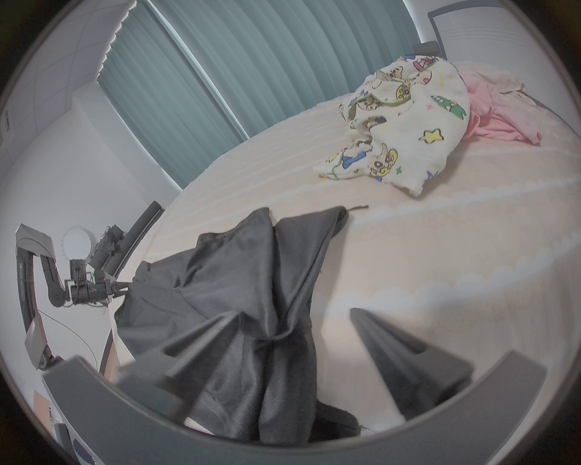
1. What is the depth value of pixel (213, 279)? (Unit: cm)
16.0
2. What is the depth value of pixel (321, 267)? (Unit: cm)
13.0
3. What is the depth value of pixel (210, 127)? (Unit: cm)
139.6
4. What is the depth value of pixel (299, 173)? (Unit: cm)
26.1
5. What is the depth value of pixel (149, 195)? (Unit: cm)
181.1
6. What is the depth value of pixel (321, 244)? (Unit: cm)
12.5
